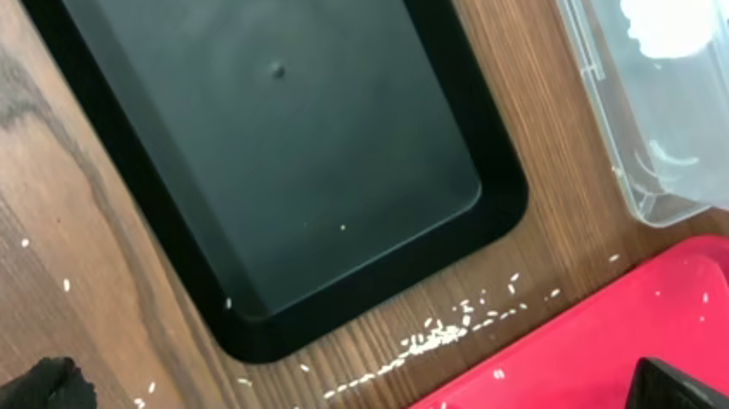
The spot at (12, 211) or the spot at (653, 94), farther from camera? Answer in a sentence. Looking at the spot at (12, 211) and the spot at (653, 94), the one further back is the spot at (653, 94).
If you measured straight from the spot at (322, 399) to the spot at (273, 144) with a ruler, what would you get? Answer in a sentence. Between the spot at (322, 399) and the spot at (273, 144), the distance is 15.9cm.
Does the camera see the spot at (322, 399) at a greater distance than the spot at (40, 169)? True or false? True.
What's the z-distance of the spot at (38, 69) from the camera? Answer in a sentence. In camera coordinates, the spot at (38, 69) has a depth of 28.5cm.
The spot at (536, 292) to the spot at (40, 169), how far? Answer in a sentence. The 3D distance between the spot at (536, 292) and the spot at (40, 169) comes to 30.2cm.
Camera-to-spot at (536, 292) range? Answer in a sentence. The distance from the camera to the spot at (536, 292) is 36.8cm.
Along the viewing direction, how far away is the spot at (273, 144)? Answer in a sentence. In this image, the depth of the spot at (273, 144) is roughly 31.5cm.
